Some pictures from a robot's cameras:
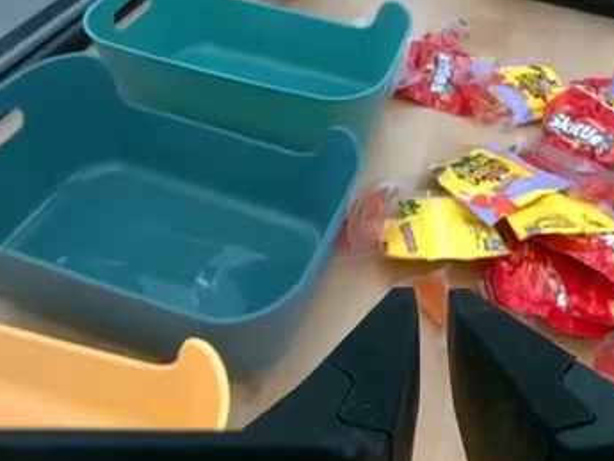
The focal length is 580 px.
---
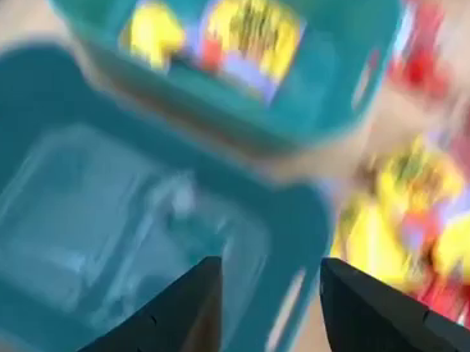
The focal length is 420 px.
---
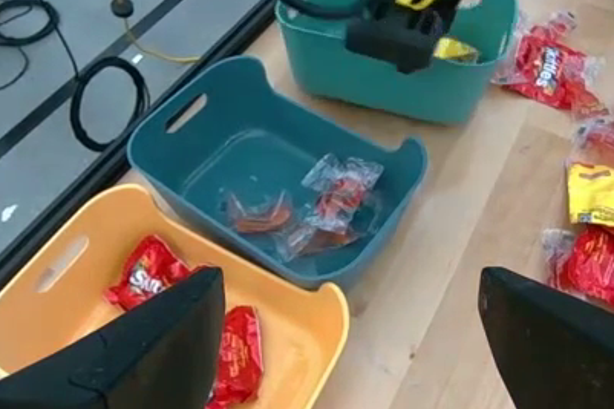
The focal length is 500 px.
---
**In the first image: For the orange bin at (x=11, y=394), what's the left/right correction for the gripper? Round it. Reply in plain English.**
Looks like 19 cm to the left.

